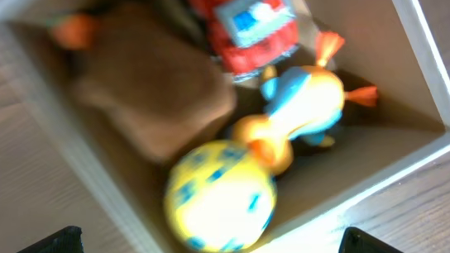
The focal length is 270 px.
- Does the ball at (220, 198) sit sideways between the yellow toy at (305, 95) and the image's right edge?
- No.
- To correct an aim that landed on the brown plush toy at (154, 83) when the yellow toy at (305, 95) was the target, which way in the image should it move, left or right?
- Right.
